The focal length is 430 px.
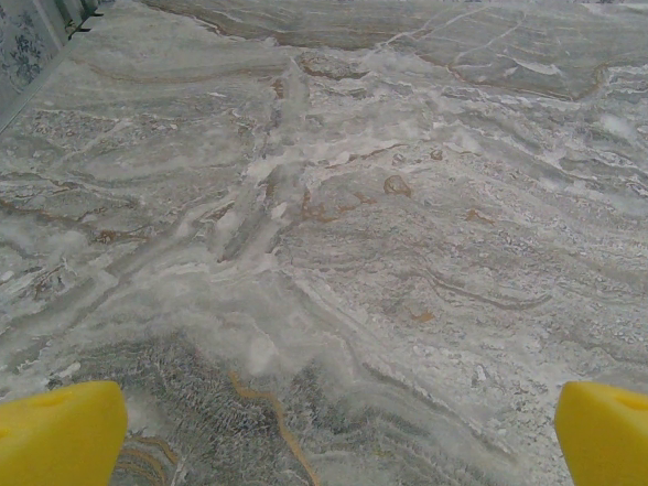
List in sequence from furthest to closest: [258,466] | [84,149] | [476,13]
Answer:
[476,13], [84,149], [258,466]

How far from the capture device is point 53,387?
0.161 metres

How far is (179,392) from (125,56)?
0.263 metres

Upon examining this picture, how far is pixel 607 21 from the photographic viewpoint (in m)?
0.326

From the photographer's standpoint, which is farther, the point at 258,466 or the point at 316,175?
the point at 316,175

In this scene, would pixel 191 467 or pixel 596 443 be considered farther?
pixel 191 467

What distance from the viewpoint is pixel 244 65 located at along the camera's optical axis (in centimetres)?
30.1

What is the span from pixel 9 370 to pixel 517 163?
0.250 meters

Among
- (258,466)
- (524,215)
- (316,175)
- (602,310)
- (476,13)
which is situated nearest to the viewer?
(258,466)

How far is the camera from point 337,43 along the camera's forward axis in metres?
0.317

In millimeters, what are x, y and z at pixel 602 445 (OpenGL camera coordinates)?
(51, -37, -77)

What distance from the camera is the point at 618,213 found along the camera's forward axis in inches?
8.06

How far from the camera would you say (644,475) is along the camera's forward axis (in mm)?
67

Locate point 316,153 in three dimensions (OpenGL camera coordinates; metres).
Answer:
(-0.004, 0.049, -0.239)

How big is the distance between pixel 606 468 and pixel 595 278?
0.127 meters

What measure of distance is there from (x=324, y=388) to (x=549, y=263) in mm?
113

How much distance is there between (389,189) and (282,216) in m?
0.056

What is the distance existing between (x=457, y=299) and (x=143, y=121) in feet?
0.689

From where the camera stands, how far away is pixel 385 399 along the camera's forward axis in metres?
0.154

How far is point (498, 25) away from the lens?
32.7 cm

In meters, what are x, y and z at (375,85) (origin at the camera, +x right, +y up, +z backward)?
(0.033, 0.102, -0.280)

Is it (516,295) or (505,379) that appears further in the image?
(516,295)

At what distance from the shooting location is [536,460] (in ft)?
0.457
